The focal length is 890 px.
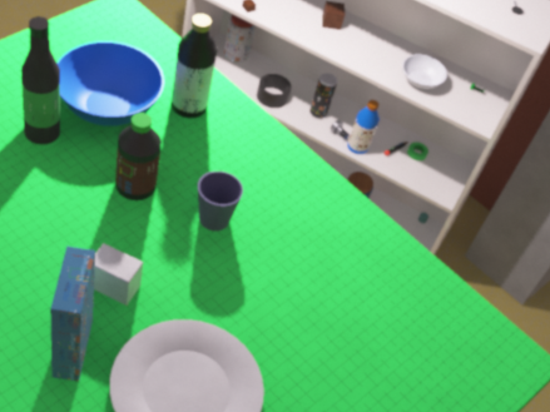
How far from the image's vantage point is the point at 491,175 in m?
2.79

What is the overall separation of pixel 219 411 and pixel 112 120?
20.51 inches

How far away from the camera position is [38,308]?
4.128 ft

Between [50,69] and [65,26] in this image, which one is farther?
[65,26]

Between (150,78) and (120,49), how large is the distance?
3.00 inches

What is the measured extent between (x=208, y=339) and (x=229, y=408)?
10.8 cm

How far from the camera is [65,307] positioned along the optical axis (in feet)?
3.51

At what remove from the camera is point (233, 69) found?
264.8 centimetres

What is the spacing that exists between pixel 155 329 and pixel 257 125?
1.548 ft

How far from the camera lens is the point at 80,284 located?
1.09 metres

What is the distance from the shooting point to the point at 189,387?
4.001 ft

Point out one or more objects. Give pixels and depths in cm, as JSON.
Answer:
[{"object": "bottle", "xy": [138, 159], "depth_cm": 134.4}, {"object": "cup", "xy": [219, 193], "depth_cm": 141.5}]

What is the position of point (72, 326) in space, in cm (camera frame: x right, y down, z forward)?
(-25.2, 15.0, 109.1)

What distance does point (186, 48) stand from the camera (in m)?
1.46

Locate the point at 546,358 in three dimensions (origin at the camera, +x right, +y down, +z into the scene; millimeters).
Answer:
(409, 231, 1369)

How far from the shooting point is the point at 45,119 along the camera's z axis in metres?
1.42
